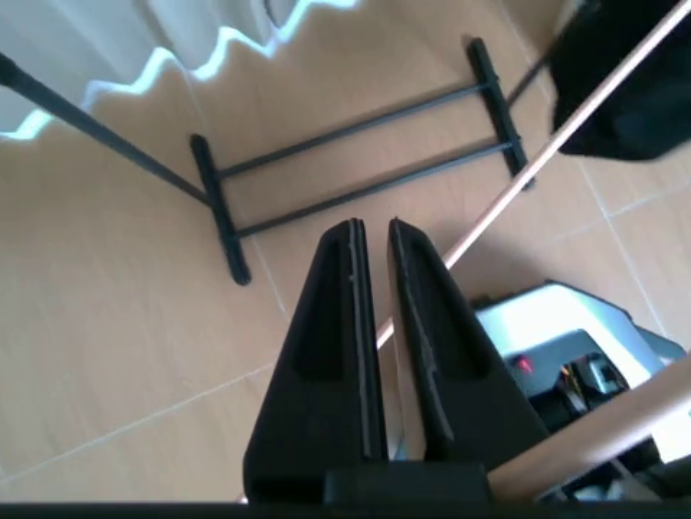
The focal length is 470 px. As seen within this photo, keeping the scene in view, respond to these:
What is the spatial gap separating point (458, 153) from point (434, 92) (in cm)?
18.6

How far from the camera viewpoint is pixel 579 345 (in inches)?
35.55

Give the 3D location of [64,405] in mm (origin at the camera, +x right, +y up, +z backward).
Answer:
(-747, -389, -1237)

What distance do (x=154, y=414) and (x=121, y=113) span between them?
850 millimetres

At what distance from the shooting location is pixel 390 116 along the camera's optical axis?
1290 millimetres

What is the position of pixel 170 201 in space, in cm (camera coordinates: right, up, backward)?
(-48.5, 16.3, -130.7)

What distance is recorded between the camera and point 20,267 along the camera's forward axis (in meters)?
1.31

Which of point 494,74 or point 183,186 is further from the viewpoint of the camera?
point 494,74

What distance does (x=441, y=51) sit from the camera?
1.32 m

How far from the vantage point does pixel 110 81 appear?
1317mm

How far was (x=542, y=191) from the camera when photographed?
124.5 cm

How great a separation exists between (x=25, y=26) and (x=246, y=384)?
3.211 feet

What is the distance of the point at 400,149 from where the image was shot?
50.63 inches

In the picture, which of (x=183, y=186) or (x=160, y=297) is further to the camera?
(x=160, y=297)

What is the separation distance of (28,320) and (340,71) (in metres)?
1.11

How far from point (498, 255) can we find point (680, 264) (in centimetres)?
45.7

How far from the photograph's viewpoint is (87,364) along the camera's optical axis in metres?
1.25

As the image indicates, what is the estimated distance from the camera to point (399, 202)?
4.150 feet

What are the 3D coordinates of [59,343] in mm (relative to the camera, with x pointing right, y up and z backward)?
(-777, -229, -1269)

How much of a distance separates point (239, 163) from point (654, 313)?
1153 millimetres
